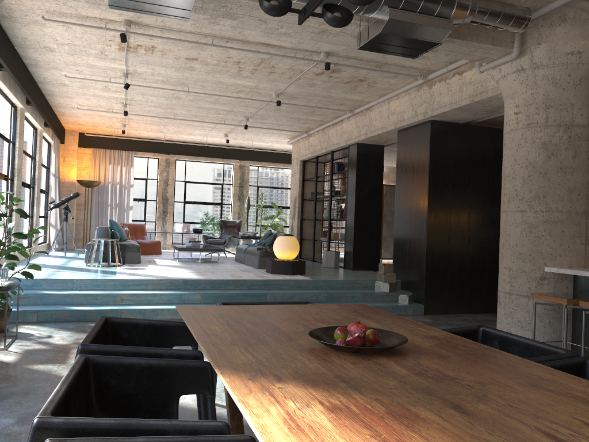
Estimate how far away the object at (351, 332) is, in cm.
226.8
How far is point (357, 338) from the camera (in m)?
2.154
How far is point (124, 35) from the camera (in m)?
6.079
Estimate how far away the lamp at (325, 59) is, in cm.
695.3
